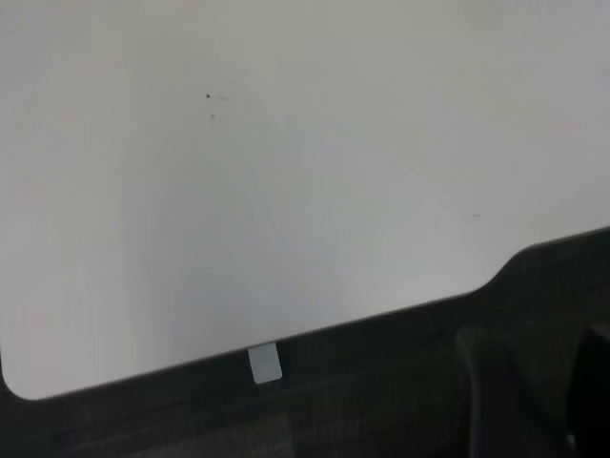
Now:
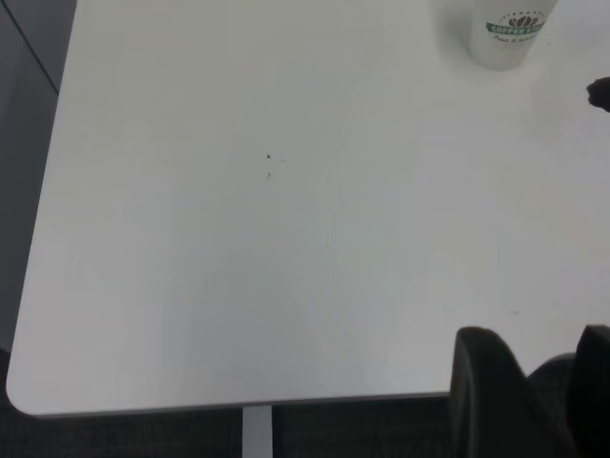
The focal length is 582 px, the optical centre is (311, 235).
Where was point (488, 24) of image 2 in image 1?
out of view
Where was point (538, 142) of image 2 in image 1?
[484, 30]
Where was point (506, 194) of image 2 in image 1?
[457, 94]
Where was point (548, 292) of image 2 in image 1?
[508, 189]
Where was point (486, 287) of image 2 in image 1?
[449, 195]
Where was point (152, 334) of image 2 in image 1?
[137, 301]
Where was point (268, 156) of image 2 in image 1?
[207, 96]
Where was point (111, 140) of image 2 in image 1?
[44, 107]
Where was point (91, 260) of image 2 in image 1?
[59, 238]
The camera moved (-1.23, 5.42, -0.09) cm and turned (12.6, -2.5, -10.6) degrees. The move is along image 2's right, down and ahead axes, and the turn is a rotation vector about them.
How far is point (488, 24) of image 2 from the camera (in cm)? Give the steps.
In image 1: out of view, so can't triangulate
Depth ~ 54.6 cm
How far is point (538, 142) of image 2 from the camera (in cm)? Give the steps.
In image 1: (484, 30)
Lens distortion: small
Corrected for the turn = (484, 30) rotated by (-12.6, 2.5, 10.6) degrees = (526, 199)
Parallax in y = 199 - 142 = 57 px
Pixels from centre = 199 - 235 = -36 px
Depth = (focal length * move down - pixels from centre * move ahead) / parallax = (582 * 5.42 - (-36) * (-0.09)) / 57 = (3154.44 - 3.24) / 57 = 3151.2 / 57 = 55.3 cm
